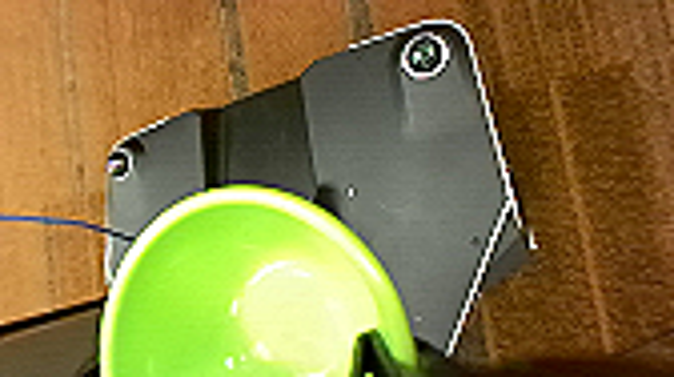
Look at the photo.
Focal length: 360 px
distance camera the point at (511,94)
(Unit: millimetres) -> Roughly 656 millimetres.
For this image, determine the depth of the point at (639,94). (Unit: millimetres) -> Roughly 591 millimetres.
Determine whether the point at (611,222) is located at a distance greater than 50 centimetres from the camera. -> Yep.
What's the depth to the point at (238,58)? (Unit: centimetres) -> Roughly 88.1 centimetres.
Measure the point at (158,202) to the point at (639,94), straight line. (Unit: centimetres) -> Roughly 81.3 centimetres.
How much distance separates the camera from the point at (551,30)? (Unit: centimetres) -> Roughly 63.6 centimetres.
